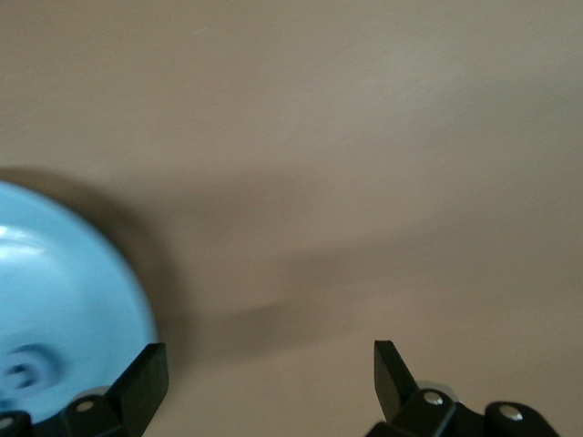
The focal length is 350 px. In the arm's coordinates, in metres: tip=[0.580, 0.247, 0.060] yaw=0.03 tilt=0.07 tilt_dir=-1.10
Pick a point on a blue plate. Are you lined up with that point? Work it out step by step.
Blue plate: at (77, 320)
Where the gripper would land: (272, 294)
Offset right in the image ≈ -0.121 m
Offset up in the image ≈ -0.011 m
Image right, in the arm's axes = (cos(yaw), sin(yaw)) = (cos(0.03), sin(0.03)) = (1.000, 0.030)
Image up, in the arm's axes = (-sin(yaw), cos(yaw)) = (-0.030, 1.000)
Move = offset right × image right + offset up × image up = -0.121 × (1.000, 0.030) + (-0.011) × (-0.030, 1.000) = (-0.121, -0.015) m
New position = tip + move = (0.580, 0.247) + (-0.121, -0.015) = (0.459, 0.232) m
Distance to move = √((-0.121)² + (-0.015)²) = 0.122 m
Lined up (within 0.02 m)? 0.122 ≥ 0.02, so no
